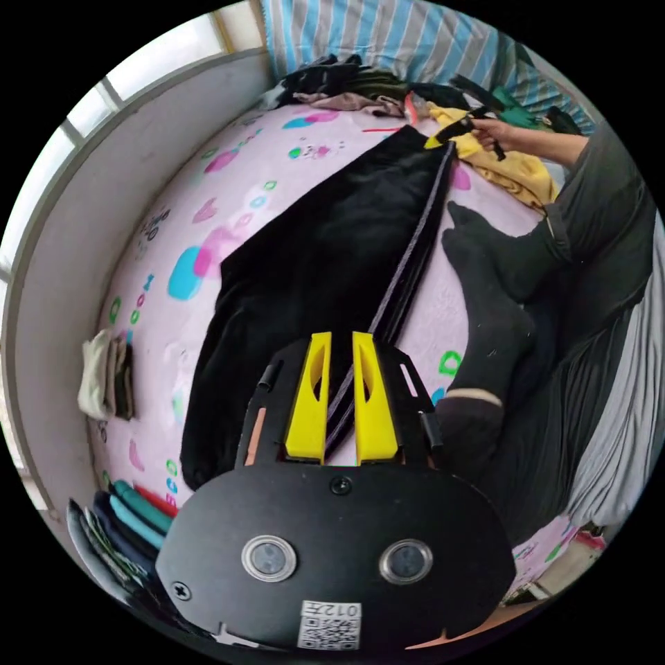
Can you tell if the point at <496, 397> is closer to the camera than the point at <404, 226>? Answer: yes
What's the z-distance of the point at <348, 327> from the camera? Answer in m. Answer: 0.288 metres
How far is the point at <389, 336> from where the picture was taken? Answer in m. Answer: 0.295 metres
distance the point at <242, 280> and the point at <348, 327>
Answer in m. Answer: 0.213 metres
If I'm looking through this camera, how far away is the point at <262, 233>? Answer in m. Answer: 0.323 metres
